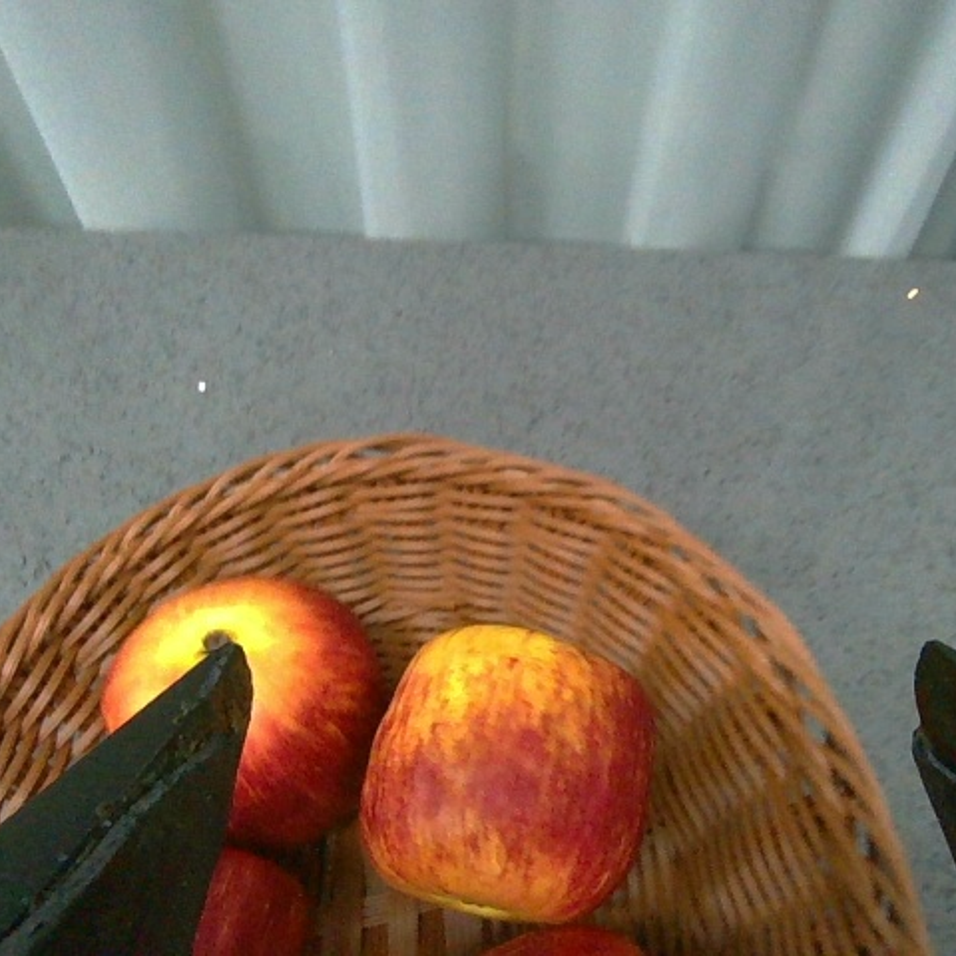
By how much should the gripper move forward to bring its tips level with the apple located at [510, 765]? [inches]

1.7 inches

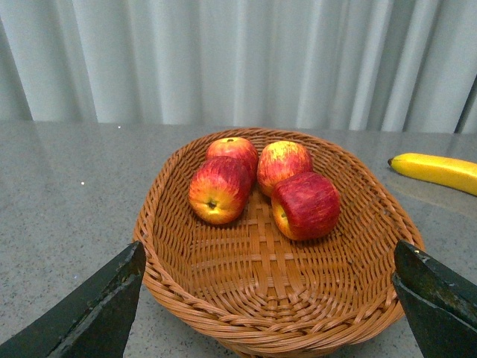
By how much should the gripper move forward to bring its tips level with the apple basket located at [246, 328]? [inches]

1.1 inches

